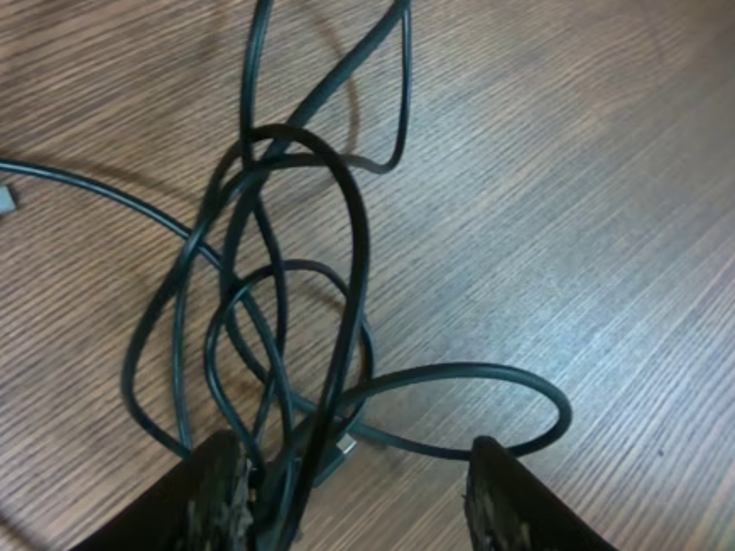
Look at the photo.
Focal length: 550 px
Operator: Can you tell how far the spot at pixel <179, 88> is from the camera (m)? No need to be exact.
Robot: Approximately 0.19 m.
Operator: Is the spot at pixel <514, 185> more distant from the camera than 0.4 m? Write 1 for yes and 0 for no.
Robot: 0
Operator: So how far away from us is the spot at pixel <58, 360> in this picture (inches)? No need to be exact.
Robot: Depth: 7 in.
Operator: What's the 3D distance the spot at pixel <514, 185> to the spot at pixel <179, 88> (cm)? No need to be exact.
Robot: About 15 cm apart.
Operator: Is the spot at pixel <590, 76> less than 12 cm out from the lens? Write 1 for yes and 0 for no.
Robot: 0
